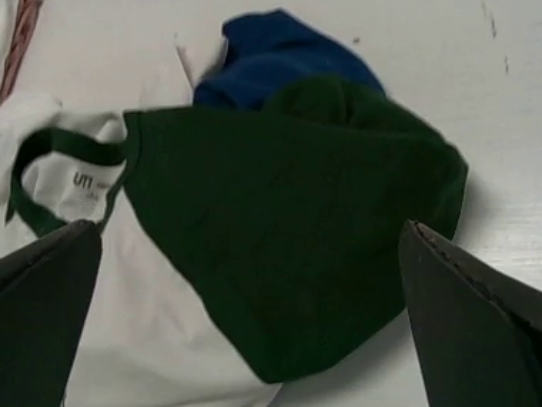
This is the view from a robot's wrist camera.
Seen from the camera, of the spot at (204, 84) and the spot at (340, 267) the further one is the spot at (204, 84).
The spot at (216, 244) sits 38 cm from the camera.
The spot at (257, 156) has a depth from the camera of 37 cm.
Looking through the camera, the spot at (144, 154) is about 44 cm away.
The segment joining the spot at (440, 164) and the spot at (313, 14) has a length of 24 cm.
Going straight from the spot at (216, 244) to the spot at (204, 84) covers 12 cm.
